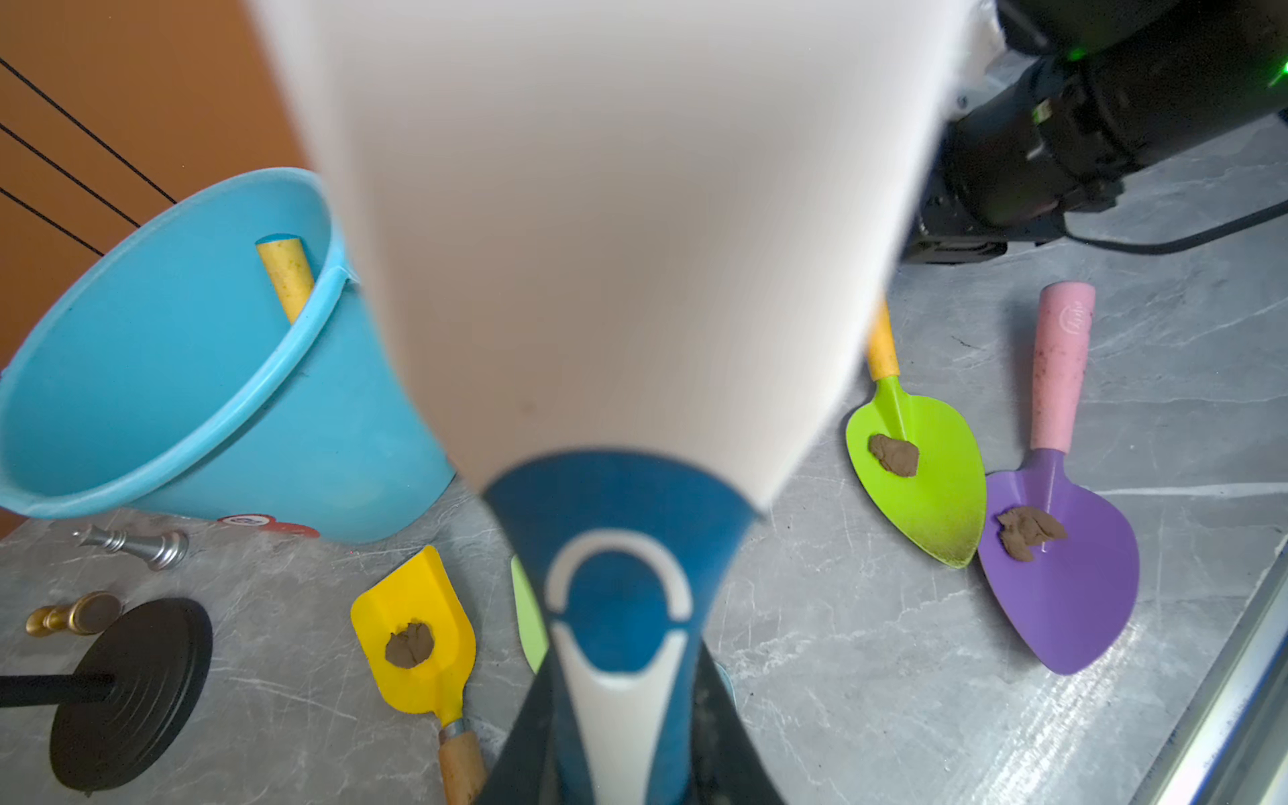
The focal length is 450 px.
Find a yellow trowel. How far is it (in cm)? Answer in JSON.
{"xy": [418, 612], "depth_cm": 30.6}
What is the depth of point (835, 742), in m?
0.235
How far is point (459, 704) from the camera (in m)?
0.278
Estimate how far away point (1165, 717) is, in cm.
21.3
